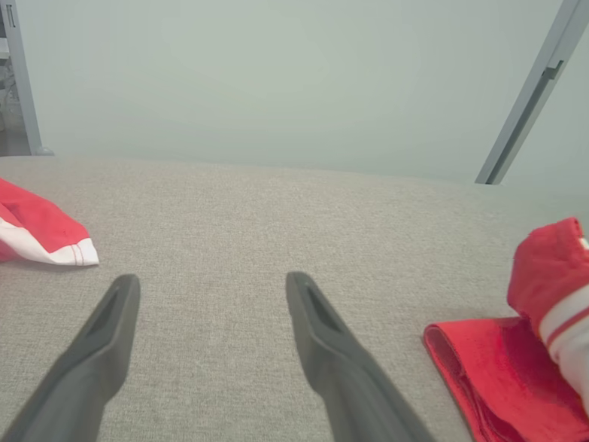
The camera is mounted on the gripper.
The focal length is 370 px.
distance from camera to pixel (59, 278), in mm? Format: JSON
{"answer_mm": 243}
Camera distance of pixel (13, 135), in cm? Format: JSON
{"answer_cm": 137.9}
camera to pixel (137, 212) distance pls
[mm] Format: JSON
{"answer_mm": 332}
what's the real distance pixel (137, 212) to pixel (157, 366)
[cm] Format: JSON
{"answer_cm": 17.2}
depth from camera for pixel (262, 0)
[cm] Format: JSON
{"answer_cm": 65.8}
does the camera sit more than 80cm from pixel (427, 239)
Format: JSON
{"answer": false}
